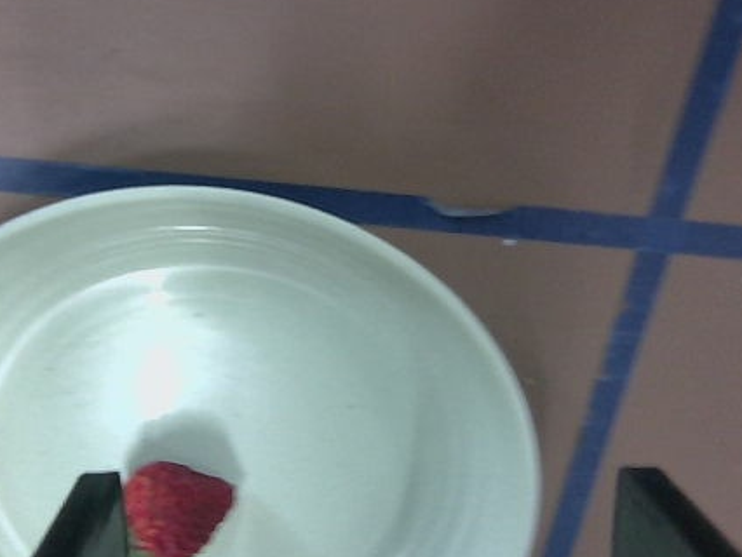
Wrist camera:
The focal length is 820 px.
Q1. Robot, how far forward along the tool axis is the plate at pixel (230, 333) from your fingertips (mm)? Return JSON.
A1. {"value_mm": 77}

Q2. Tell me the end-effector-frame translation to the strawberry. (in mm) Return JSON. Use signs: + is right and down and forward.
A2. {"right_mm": -52, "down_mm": 40, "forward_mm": 73}

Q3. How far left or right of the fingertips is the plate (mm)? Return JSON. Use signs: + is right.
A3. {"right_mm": -35}

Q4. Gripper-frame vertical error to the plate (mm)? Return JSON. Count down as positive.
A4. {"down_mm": -11}

